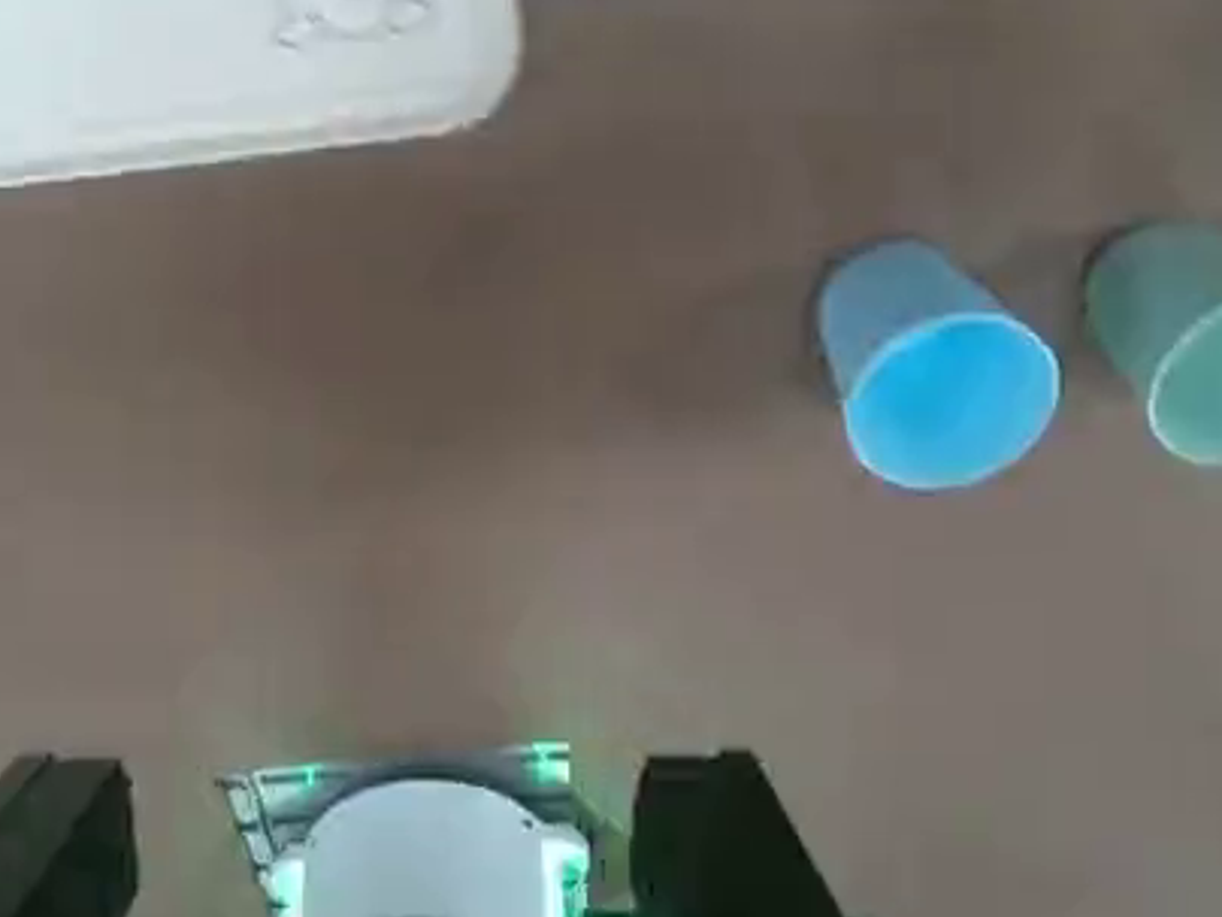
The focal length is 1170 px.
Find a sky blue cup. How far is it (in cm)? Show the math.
Pixel: (948, 382)
Edge pixels: (828, 278), (1012, 462)
Size in pixels = √((1012 − 828)² + (462 − 278)²) = 260 px
Real size ≈ 10.2 cm
Depth = focal length × real size / size in pixels = 1170 × 10.2 / 260 = 45.9 cm
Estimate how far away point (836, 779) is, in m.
0.666
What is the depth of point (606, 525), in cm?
56.1
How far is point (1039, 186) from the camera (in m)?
0.467
